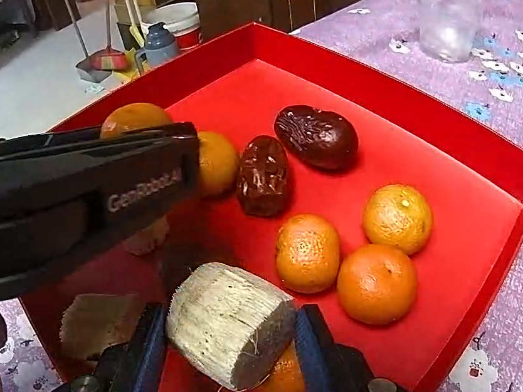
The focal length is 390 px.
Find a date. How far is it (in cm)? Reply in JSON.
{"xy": [322, 138], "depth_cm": 19.4}
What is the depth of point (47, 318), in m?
0.156
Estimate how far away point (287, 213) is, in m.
0.195
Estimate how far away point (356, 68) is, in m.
0.228
